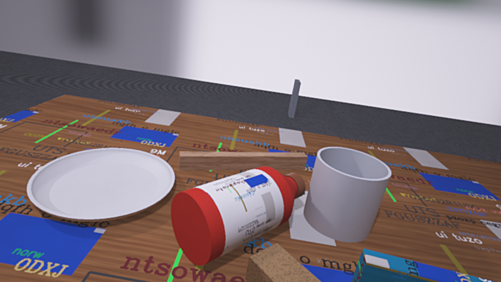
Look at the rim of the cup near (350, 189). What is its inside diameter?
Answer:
Roughly 7.4 centimeters
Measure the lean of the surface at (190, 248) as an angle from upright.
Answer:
Roughly 0 deg
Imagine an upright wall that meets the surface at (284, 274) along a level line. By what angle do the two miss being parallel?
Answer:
Roughly 90 deg
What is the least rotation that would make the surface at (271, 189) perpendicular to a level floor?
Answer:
Roughly 54 deg
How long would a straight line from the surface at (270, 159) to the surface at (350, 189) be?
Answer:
Roughly 16.4 centimeters
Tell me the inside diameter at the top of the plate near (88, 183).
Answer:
Roughly 15.2 centimeters
